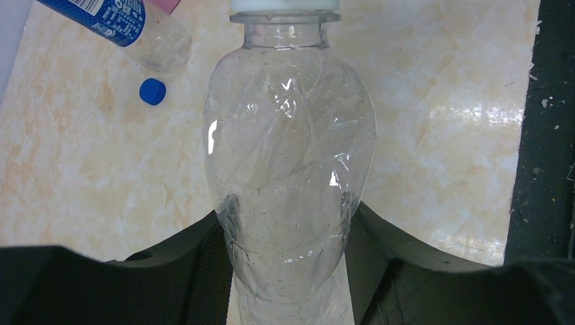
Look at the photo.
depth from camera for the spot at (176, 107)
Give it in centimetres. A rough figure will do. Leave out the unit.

33

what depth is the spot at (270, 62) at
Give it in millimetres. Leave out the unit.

79

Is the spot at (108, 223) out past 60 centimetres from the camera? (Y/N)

N

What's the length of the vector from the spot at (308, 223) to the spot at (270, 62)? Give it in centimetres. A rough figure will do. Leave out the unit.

5

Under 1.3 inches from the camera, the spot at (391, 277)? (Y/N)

N

